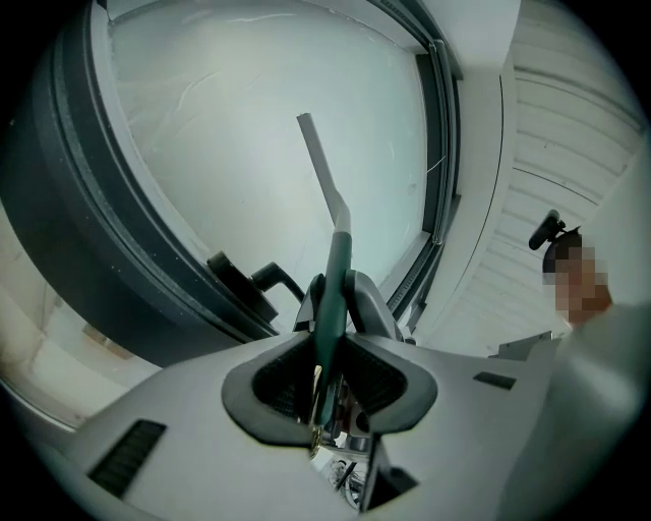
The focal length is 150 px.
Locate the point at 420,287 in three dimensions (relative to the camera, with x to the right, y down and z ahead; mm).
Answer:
(398, 124, 589)

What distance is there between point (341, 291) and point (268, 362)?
71mm

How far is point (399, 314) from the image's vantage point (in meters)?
0.521

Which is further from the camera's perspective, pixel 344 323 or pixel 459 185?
pixel 459 185

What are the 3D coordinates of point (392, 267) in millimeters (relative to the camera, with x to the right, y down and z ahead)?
(268, 35, 603)

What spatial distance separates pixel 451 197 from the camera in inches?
20.96

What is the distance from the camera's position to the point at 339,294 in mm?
114

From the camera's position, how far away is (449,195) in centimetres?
51.7

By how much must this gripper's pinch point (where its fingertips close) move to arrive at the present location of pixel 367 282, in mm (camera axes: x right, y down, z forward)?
(25, -34, 10)

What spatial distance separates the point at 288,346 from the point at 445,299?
2506mm

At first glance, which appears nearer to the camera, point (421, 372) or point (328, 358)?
point (421, 372)

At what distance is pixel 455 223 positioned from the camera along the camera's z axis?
1190 mm

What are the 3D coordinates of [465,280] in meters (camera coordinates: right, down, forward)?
(1.668, 0.264, 1.473)

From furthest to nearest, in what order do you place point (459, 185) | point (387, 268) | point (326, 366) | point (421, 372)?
point (459, 185) → point (387, 268) → point (326, 366) → point (421, 372)

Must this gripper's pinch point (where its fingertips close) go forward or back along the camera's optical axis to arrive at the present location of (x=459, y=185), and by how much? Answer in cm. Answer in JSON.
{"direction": "forward", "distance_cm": 85.6}

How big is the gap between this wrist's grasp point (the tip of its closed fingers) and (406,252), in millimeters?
653

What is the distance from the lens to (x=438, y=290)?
1825 mm

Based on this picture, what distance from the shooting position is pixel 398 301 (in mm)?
528

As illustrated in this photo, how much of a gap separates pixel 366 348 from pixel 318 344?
34 mm

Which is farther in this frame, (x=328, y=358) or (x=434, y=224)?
(x=434, y=224)

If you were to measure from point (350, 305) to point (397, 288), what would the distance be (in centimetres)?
52.0

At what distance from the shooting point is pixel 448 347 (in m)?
2.323

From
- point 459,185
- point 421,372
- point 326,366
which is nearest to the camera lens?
point 421,372

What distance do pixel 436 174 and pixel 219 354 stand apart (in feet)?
2.583

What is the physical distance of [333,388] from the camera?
8.4 cm

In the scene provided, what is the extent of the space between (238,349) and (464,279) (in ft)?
7.259

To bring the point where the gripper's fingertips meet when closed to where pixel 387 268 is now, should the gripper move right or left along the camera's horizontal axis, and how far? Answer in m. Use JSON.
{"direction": "right", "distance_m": 0.224}
